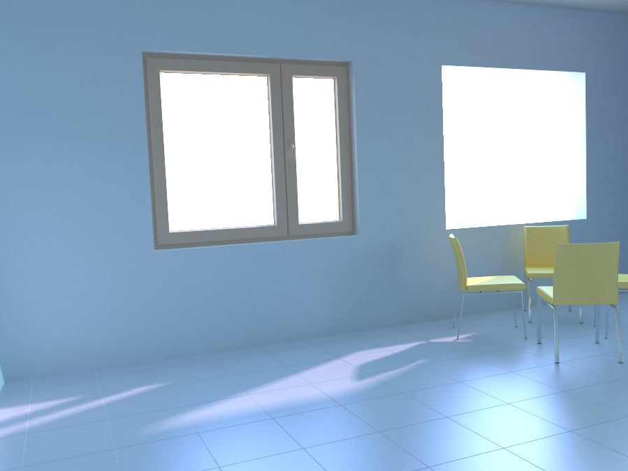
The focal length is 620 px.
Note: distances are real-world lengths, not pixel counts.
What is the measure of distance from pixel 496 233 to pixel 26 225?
11.4 feet

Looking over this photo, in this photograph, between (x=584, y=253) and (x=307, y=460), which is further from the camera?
(x=584, y=253)

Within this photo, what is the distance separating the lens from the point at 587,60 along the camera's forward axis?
5300 mm

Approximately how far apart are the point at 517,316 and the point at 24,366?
11.6 feet

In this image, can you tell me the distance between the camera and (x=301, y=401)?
10.2 feet

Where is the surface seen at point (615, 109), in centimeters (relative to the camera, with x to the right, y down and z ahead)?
(268, -112, 545)

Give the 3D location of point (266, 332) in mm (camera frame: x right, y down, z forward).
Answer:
(-328, 673, 4290)

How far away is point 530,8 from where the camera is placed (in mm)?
5036

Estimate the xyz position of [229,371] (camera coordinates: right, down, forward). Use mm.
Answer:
(-504, 813, 3698)

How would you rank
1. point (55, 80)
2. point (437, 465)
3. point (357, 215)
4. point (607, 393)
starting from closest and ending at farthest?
1. point (437, 465)
2. point (607, 393)
3. point (55, 80)
4. point (357, 215)

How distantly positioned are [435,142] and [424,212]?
0.55 m

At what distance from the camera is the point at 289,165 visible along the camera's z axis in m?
4.35

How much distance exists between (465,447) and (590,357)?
1574 mm

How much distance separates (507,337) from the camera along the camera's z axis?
4194mm

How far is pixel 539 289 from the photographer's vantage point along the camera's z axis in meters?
3.90

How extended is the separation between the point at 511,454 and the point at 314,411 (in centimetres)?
96

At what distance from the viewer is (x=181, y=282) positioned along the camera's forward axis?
405 centimetres

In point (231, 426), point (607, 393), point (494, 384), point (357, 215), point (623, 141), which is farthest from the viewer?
point (623, 141)

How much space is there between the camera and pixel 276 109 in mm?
4295

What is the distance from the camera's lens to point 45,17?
3662mm

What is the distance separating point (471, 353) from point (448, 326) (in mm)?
776

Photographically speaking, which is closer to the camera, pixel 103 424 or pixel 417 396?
pixel 103 424

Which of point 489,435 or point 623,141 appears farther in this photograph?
point 623,141
